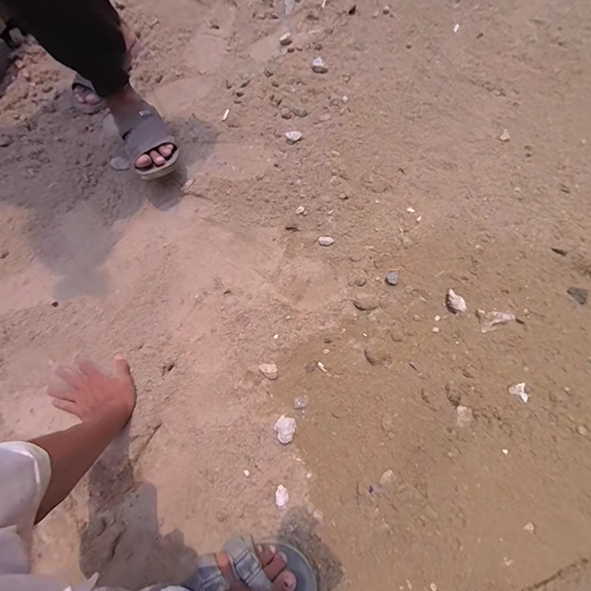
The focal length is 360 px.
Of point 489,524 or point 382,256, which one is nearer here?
point 489,524

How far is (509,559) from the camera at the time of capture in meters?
0.503

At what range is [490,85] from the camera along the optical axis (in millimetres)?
820

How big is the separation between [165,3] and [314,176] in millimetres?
659

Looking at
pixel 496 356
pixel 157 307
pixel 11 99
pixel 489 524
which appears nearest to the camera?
pixel 489 524

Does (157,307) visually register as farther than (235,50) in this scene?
No

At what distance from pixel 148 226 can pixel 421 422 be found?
62.8 cm

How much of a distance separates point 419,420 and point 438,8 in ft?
3.239

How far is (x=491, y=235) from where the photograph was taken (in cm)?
69.3

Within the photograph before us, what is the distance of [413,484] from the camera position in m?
0.509

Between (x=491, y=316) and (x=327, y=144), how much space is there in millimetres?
477

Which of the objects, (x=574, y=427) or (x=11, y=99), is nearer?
(x=574, y=427)

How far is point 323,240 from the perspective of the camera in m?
0.718

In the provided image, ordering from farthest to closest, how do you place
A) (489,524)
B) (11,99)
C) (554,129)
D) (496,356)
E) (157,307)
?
(11,99)
(554,129)
(157,307)
(496,356)
(489,524)

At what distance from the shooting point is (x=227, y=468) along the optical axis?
588 millimetres

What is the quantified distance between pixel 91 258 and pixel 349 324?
0.527 meters

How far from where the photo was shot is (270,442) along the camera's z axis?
0.594m

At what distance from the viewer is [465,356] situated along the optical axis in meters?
0.596

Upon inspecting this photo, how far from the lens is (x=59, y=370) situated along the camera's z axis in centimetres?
64.7

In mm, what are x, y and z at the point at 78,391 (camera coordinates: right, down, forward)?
(-376, 166, 629)

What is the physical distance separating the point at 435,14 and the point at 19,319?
1.160m

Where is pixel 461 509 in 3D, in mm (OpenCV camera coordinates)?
(238, 307, 521)

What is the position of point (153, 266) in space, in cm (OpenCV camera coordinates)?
(-27.9, -5.7, 71.6)
